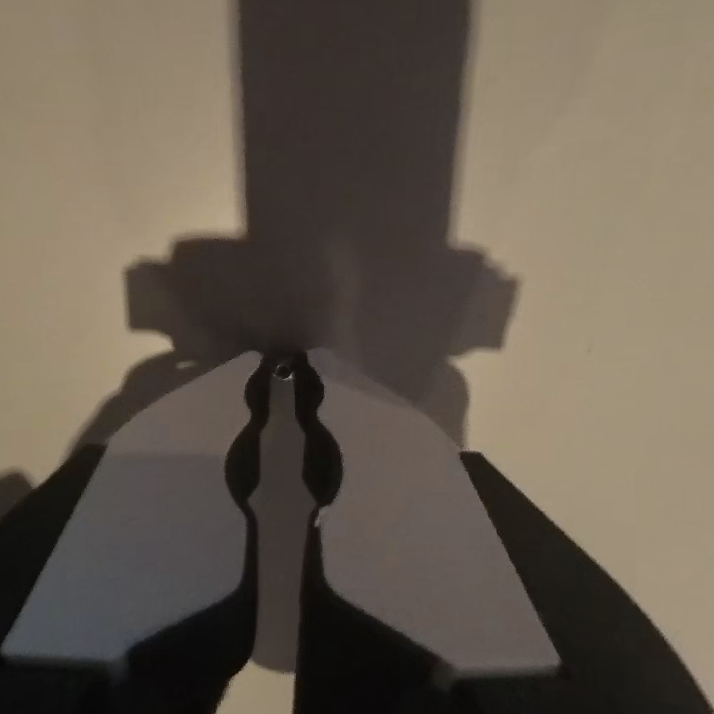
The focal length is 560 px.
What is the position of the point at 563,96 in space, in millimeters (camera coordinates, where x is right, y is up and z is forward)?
(42, 55, 133)

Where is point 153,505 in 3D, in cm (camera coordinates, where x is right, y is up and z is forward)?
(-3.1, -2.2, 7.8)

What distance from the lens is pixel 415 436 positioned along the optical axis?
100 mm

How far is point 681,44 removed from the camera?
13.2 cm

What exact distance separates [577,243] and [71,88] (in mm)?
121

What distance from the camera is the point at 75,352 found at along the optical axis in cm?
14.0

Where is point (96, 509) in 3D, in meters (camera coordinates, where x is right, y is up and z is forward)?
(-0.039, -0.023, 0.076)

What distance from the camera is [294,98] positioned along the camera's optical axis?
0.128 meters

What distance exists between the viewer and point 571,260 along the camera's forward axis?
0.472 ft

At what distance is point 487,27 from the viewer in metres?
0.128

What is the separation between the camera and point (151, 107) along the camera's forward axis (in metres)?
0.125

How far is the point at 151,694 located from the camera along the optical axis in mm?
55

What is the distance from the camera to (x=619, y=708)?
0.061 m
